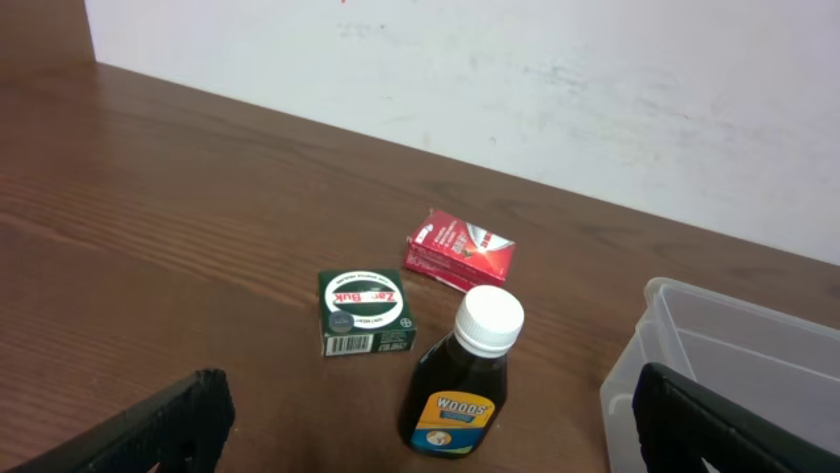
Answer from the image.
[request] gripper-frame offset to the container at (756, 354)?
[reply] Measured from the fingertips in the tool frame, the container at (756, 354) lies 24.3 centimetres right, 13.9 centimetres down and 16.8 centimetres forward.
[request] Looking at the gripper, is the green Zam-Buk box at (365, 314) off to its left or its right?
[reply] Hmm, left.
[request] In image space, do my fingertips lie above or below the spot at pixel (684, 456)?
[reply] The fingertips appear above the spot at pixel (684, 456) in the frame.
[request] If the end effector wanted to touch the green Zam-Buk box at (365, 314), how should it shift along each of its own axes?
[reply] You'd move 3.9 centimetres left, 10.4 centimetres down and 16.9 centimetres forward.
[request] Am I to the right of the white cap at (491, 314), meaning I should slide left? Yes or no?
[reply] no
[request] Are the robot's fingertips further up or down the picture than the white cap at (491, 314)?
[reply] The robot's fingertips are further down in the picture.
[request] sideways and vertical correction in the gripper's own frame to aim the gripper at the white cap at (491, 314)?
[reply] To center the white cap at (491, 314) on the tool axis, the gripper moves 3.2 centimetres right and 4.5 centimetres down.
